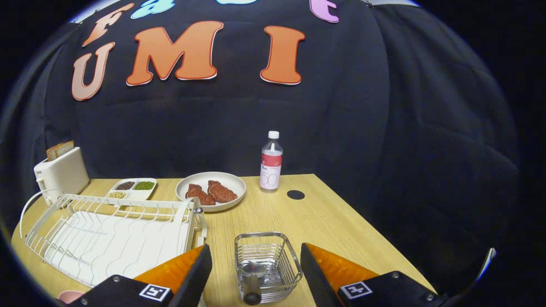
Give me the range from the camera to the bottle at (271,161). Measure in cm.
Answer: about 47.6 cm
The point at (145,109) and the point at (164,242): which one is nearer to the camera?
Answer: the point at (164,242)
camera distance: the point at (148,101) less than the point at (375,172)?
Answer: yes
The point at (267,43) is further than the point at (135,204) by how much in cm?
Answer: about 26.8 cm
Next, the distance between the point at (145,109) and the bottle at (271,161). Measure in cm.
Answer: about 49.4 cm
How far off is the point at (155,273) from whoever took this picture in cm?
Answer: about 7.0 cm
Say how far the point at (267,43) is from the point at (155,273). Measure in cm.
Answer: about 73.8 cm
